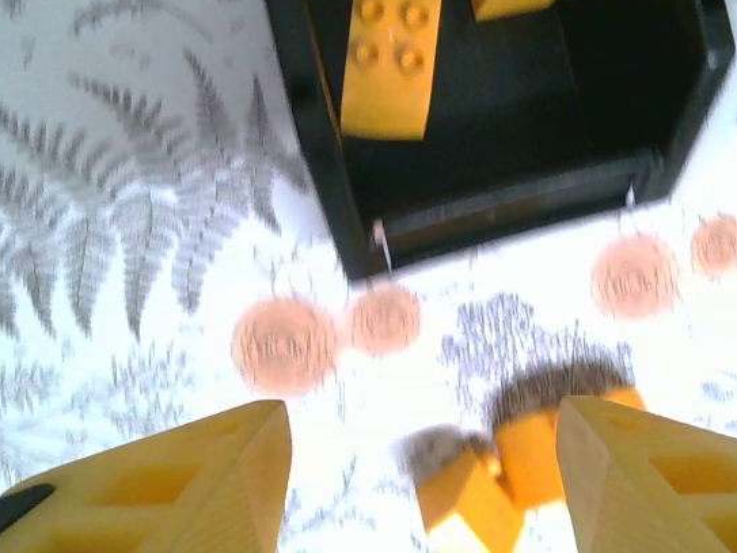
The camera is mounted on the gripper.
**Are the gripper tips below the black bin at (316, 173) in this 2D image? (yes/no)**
yes

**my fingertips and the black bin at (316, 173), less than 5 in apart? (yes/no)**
yes

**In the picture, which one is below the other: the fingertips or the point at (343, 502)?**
the point at (343, 502)

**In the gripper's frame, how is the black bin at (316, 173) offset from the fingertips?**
left by 1.1 in / up by 1.0 in / forward by 2.3 in

